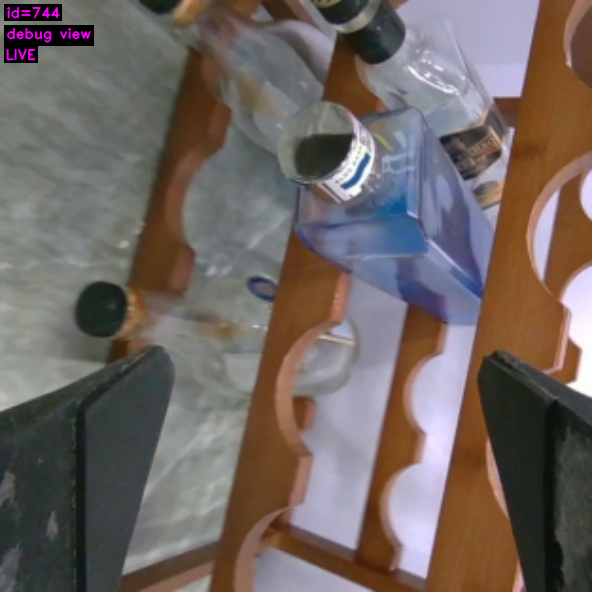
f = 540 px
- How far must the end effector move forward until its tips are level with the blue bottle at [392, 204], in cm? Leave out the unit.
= 9.0
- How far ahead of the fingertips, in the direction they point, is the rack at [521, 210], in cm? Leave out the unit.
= 10.4
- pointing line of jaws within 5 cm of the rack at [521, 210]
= no
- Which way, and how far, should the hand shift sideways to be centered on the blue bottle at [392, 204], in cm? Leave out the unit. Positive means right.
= 2.5
